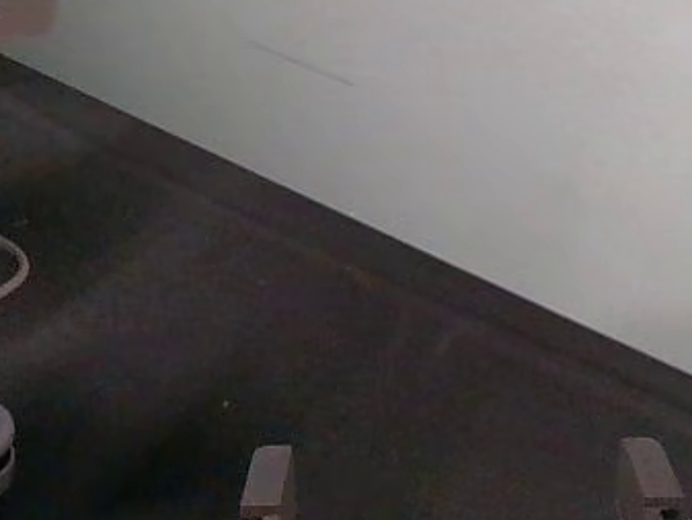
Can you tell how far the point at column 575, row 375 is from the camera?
0.379 m.
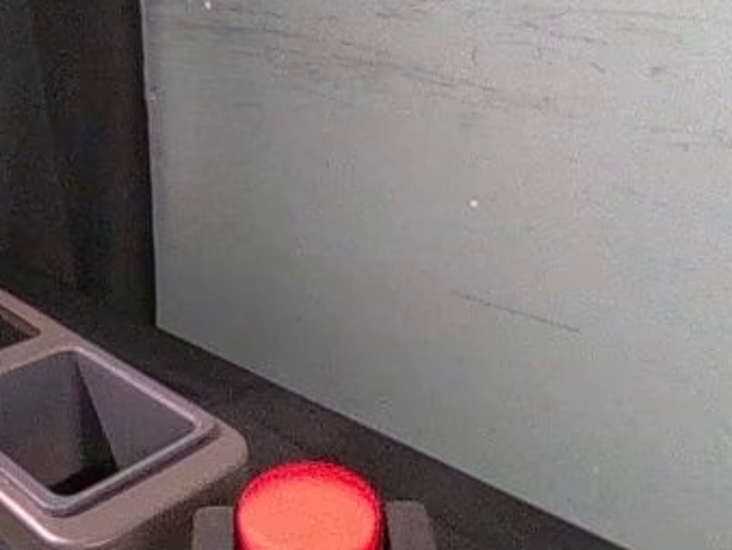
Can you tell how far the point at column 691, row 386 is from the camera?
0.724 m.
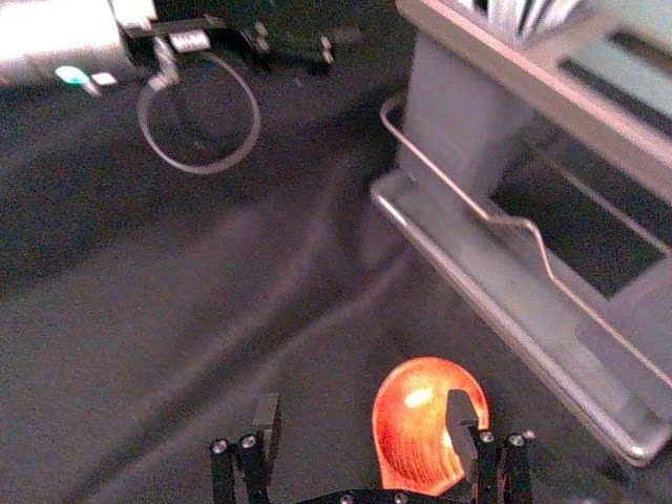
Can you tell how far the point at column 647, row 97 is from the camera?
0.151 m.
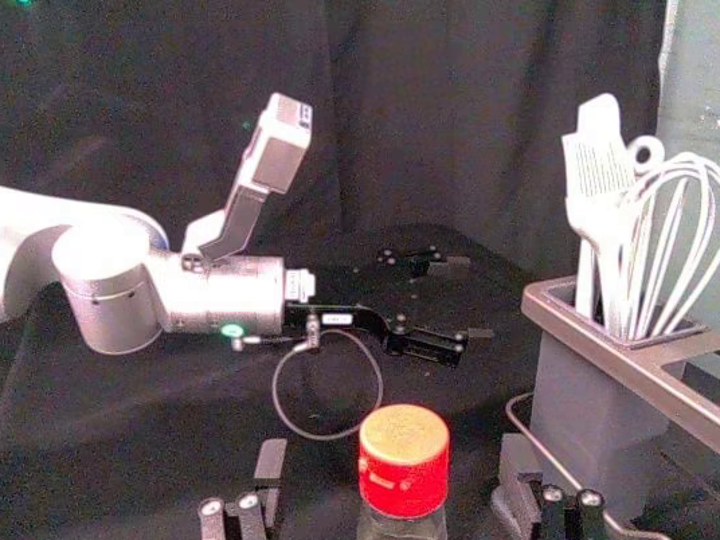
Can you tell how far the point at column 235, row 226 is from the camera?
0.327 m.
